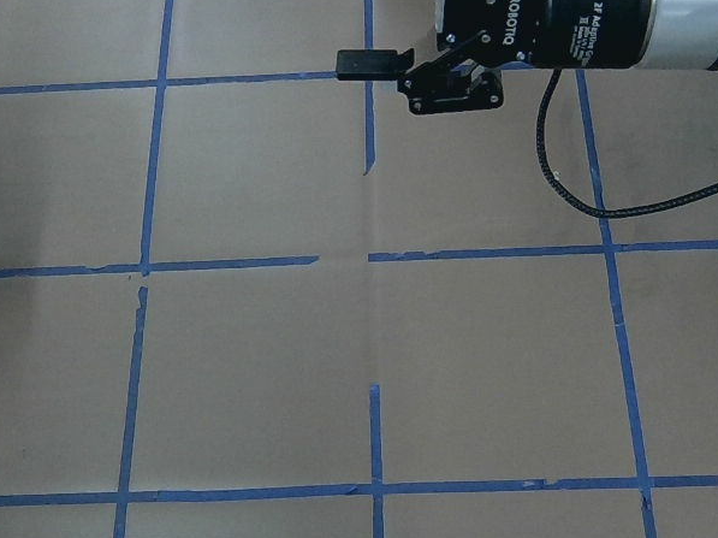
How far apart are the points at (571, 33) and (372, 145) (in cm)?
50.1
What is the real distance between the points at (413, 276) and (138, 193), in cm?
32.1
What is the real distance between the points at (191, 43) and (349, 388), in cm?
47.0
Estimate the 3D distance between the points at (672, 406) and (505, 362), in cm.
16.2
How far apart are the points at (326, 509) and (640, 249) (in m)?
0.414
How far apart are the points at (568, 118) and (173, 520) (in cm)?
59.6
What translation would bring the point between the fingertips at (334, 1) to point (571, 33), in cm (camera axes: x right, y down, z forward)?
12.8, 2.8, -3.4
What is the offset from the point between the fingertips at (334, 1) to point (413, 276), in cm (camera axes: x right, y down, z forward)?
7.2, 16.1, 38.6
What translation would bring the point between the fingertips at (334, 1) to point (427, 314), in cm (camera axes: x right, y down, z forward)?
8.6, 20.0, 37.2
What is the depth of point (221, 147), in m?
0.950
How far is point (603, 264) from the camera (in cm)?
86.6
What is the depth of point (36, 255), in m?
0.907
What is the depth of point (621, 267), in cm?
86.4
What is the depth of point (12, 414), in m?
0.832
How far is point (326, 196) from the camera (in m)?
0.915
